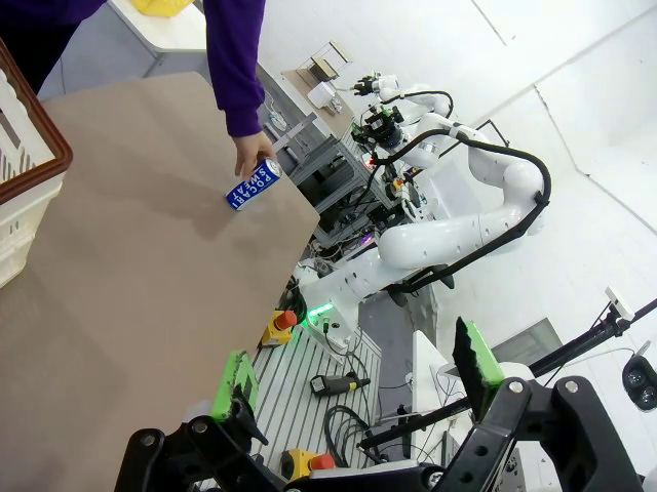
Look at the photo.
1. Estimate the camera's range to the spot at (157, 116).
It's roughly 725 millimetres from the lens.
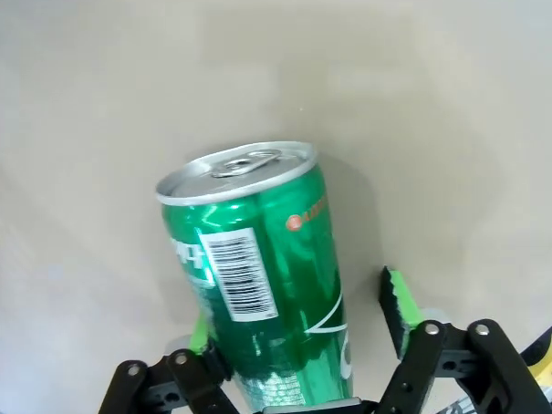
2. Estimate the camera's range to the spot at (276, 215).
It's roughly 87 millimetres from the lens.
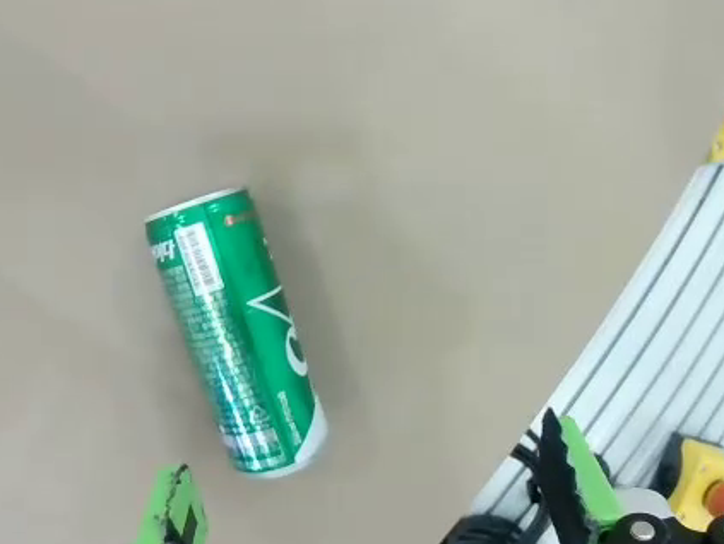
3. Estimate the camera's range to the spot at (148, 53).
It's roughly 291 millimetres from the lens.
